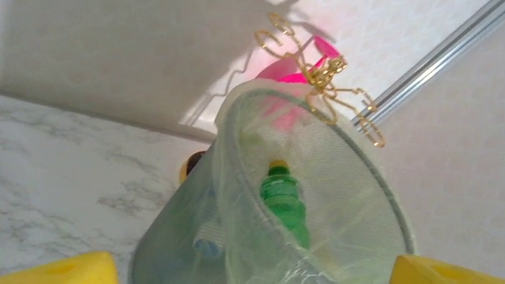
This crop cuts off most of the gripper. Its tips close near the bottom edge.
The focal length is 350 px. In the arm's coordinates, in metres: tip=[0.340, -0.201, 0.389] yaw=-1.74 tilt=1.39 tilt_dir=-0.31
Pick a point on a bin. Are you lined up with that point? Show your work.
Bin: pixel (190, 262)
Where the gripper would land if lowered straight down: below the picture
Error right in the picture ≈ 0.083 m
Error up in the picture ≈ 0.141 m
Picture right, in the arm's axes = (cos(yaw), sin(yaw)) = (cos(-1.74), sin(-1.74)) = (-0.168, -0.986)
Picture up, in the arm's axes = (-sin(yaw), cos(yaw)) = (0.986, -0.168)
Move = error right × picture right + error up × picture up = 0.083 × (-0.168, -0.986) + 0.141 × (0.986, -0.168) = (0.125, -0.106) m
New position = tip + move = (0.340, -0.201) + (0.125, -0.106) = (0.465, -0.307) m
Length of the move = √(0.125² + (-0.106)²) = 0.164 m
Lined up (within 0.02 m)? 0.164 ≥ 0.02, so no
